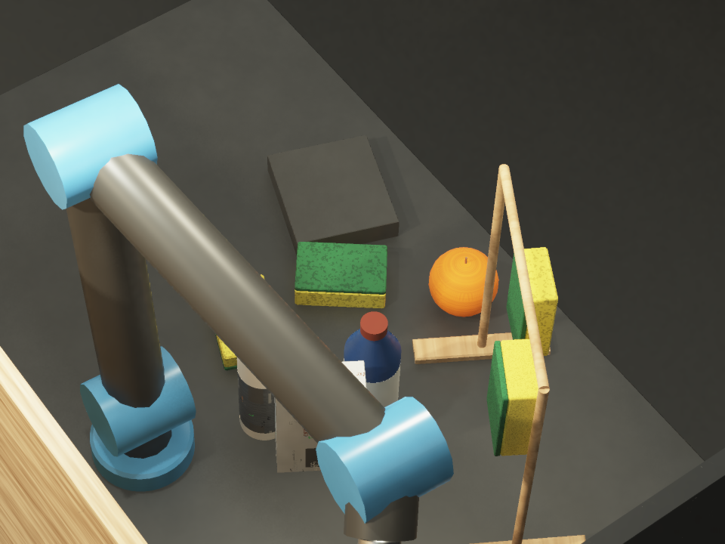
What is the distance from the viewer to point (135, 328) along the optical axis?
82.63 inches

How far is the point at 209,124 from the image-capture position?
8.547ft

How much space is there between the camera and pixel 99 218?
1.967m

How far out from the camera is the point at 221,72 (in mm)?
2657

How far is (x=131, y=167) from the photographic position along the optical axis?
1.908 meters

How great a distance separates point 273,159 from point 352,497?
0.747m

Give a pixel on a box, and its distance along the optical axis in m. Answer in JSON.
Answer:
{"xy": [333, 193], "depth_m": 2.505}

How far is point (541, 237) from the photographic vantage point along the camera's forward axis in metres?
3.471

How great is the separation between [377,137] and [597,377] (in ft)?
1.450

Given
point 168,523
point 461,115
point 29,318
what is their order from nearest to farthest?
point 168,523, point 29,318, point 461,115

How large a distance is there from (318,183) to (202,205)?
0.147 m

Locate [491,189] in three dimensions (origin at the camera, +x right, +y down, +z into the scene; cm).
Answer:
(22.3, -14.3, 353.0)

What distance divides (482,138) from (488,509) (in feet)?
4.618

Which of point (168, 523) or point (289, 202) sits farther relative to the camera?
point (289, 202)

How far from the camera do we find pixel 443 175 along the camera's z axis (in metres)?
3.546

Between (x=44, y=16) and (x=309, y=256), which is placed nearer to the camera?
(x=309, y=256)

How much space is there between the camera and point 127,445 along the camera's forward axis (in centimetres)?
220.4

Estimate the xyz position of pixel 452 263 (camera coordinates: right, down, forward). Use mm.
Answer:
(106, -10, 2392)
